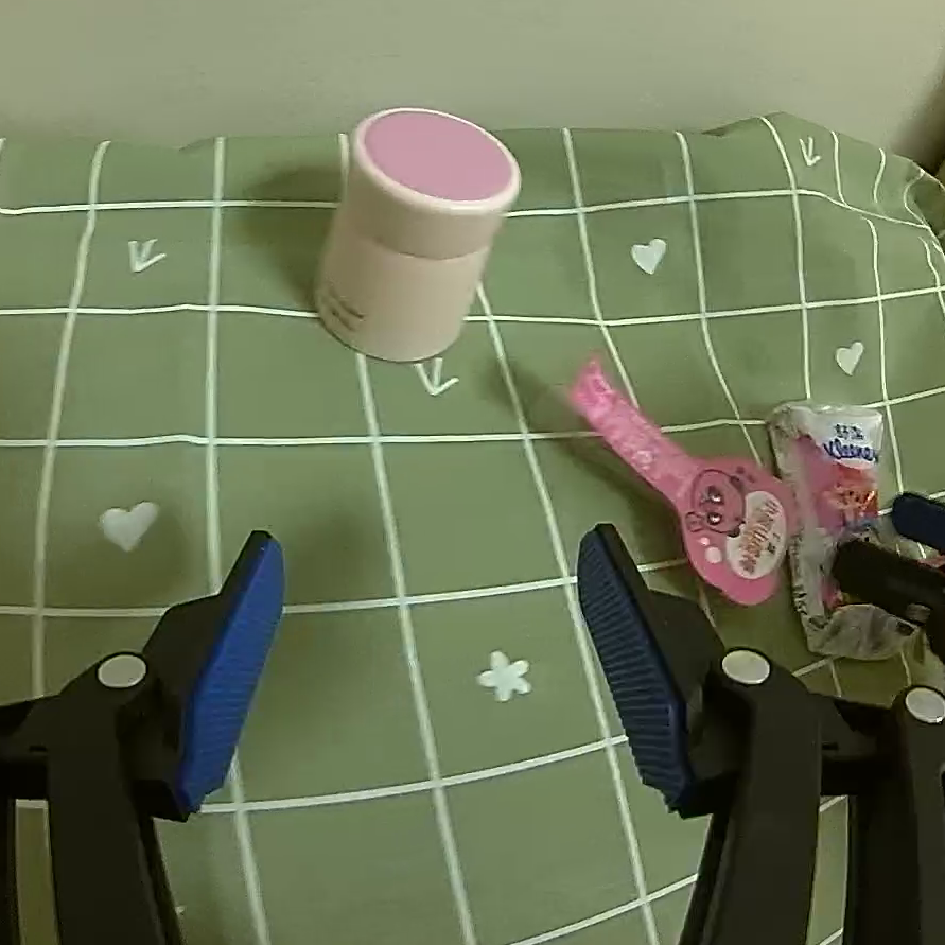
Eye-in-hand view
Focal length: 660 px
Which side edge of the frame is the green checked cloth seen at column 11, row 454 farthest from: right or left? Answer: right
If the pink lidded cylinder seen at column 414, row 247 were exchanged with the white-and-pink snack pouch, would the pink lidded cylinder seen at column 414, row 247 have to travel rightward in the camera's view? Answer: yes
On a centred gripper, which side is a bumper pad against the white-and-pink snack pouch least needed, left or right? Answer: left
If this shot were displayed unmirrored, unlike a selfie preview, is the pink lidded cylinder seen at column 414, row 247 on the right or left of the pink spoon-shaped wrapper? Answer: left
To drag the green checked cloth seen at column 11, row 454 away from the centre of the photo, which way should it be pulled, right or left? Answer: left
